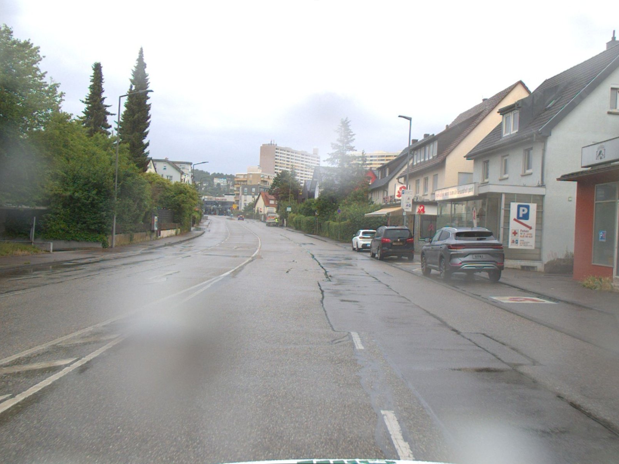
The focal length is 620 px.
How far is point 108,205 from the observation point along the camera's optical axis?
115ft

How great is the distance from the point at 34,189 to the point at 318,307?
19.9 metres

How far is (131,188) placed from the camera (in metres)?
38.0

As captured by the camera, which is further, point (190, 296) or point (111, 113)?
point (111, 113)

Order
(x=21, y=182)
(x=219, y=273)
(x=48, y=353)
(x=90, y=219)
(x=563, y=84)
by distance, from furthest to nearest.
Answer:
(x=90, y=219)
(x=563, y=84)
(x=21, y=182)
(x=219, y=273)
(x=48, y=353)

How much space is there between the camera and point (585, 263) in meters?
20.3

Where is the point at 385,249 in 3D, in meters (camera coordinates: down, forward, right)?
(0.85, 32.36, 3.95)

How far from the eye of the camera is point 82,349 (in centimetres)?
792

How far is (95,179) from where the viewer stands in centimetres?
3455

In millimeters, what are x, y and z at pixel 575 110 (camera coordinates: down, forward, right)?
(-5363, 28636, 12238)

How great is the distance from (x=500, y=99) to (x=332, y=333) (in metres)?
39.3

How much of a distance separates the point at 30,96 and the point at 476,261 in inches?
694

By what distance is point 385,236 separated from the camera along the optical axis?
32.7 m

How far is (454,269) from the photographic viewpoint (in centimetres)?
1991

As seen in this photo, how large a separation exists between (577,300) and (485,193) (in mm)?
16342

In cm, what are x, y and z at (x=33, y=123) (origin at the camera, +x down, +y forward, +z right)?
(-406, 2458, -1082)

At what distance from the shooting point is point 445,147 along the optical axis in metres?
47.2

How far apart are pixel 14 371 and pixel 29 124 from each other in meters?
23.0

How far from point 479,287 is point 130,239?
29008 mm

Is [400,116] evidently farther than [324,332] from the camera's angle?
Yes

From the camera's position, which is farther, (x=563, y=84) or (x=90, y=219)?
(x=90, y=219)

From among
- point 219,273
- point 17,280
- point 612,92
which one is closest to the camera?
point 17,280

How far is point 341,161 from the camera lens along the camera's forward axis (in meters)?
79.1
